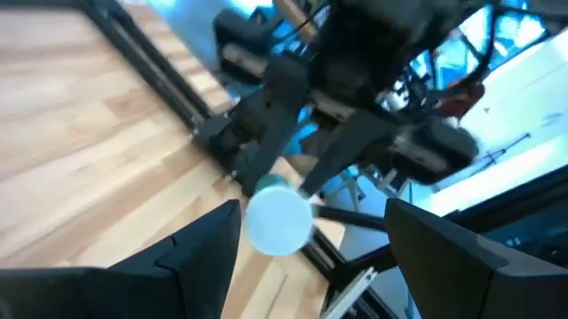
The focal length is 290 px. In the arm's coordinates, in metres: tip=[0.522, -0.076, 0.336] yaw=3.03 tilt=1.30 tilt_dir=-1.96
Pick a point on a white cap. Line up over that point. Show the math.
White cap: at (279, 220)
Where the gripper would land: (305, 216)
Offset right in the image ≈ -0.008 m
Offset up in the image ≈ -0.001 m
Image right, in the arm's axes = (cos(yaw), sin(yaw)) = (cos(3.03), sin(3.03)) = (-0.994, 0.111)
Image up, in the arm's axes = (-sin(yaw), cos(yaw)) = (-0.111, -0.994)
Move = offset right * image right + offset up * image up = -0.008 * (-0.994, 0.111) + (-0.001) * (-0.111, -0.994) = (0.008, 0.000) m
Goal = tip + move = (0.522, -0.076) + (0.008, 0.000) = (0.530, -0.076) m
Length of the move = sqrt(0.008^2 + 0.000^2) = 0.008 m
Already lined up (within 0.02 m)? 0.008 < 0.02, so yes
